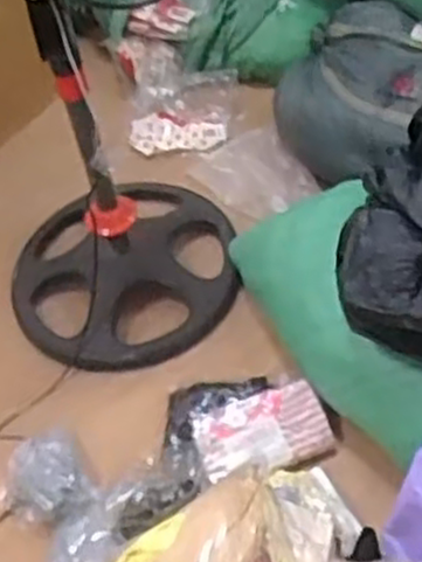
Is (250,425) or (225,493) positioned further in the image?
(250,425)

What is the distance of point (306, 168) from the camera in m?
1.917

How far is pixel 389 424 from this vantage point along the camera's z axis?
1.440m

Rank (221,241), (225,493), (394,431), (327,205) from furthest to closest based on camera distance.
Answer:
1. (221,241)
2. (327,205)
3. (394,431)
4. (225,493)

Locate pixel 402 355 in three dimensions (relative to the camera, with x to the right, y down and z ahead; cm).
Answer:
(29.9, 11.6, 138.5)

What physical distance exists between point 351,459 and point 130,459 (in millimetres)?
409

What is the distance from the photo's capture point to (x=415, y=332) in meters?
1.315

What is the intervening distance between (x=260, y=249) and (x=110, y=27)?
749 mm

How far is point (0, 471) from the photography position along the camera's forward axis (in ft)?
5.311

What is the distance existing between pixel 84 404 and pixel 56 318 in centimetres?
18.3

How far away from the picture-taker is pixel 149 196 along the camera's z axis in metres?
1.937

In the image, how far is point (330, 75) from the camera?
189.6 centimetres

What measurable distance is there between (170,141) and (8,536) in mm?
939

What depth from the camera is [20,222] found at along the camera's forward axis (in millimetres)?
1951

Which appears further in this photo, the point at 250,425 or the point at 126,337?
the point at 126,337

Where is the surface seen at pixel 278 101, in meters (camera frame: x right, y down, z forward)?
(0.154, -0.411, 1.998)

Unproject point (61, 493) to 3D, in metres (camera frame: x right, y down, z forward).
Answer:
(-0.239, 0.340, 1.517)

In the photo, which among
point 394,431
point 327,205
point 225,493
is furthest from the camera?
point 327,205

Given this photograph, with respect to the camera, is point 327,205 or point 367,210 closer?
point 367,210

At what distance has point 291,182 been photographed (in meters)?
1.925

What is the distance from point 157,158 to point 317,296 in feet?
2.089

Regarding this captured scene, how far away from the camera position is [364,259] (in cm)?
134.7

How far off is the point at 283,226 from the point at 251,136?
0.398 m
